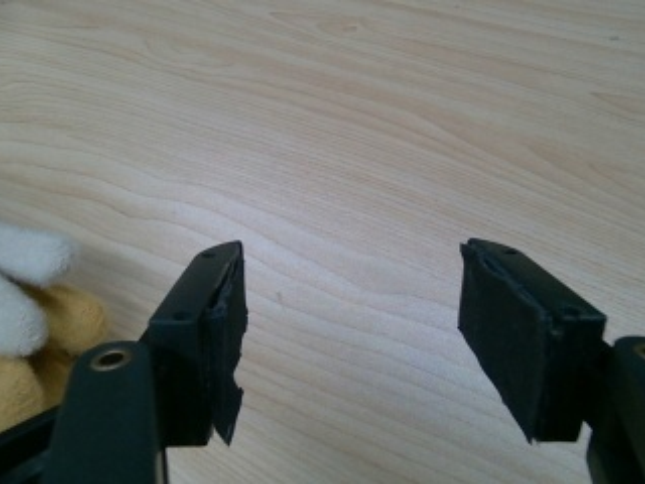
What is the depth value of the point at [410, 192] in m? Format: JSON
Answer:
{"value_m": 0.226}
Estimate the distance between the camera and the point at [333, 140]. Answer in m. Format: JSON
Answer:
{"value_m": 0.248}
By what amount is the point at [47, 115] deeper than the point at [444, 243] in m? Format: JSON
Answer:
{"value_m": 0.060}
